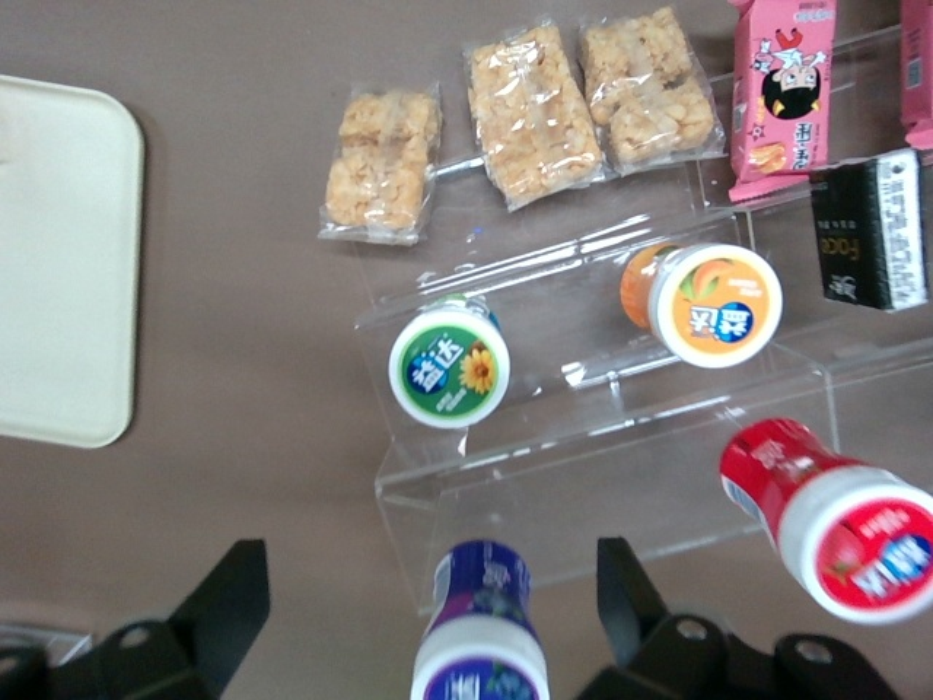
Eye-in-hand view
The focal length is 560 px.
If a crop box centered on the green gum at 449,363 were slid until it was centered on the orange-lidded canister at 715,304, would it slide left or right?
right
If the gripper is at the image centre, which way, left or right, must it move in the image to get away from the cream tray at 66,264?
right
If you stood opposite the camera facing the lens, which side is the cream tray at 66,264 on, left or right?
right
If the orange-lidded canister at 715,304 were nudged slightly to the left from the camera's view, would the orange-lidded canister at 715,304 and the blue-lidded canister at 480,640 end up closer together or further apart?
closer together
